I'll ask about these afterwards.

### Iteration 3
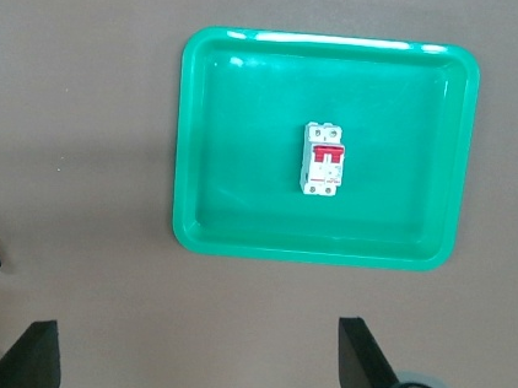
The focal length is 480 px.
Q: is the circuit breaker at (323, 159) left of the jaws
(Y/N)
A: N
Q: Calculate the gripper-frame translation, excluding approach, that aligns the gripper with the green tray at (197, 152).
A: Slide 24 millimetres to the left and 15 millimetres up.

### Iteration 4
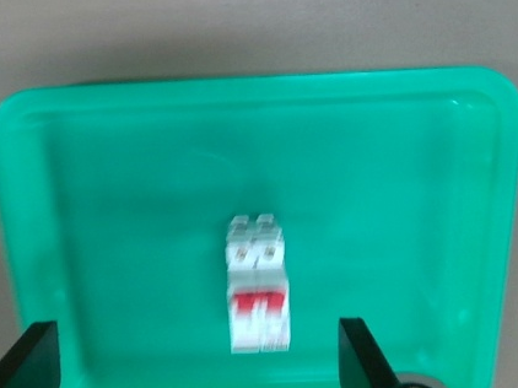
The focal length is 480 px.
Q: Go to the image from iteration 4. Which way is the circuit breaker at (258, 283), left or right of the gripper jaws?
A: The answer is right.
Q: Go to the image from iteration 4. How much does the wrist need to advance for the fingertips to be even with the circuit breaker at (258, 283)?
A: Looks like 116 millimetres.
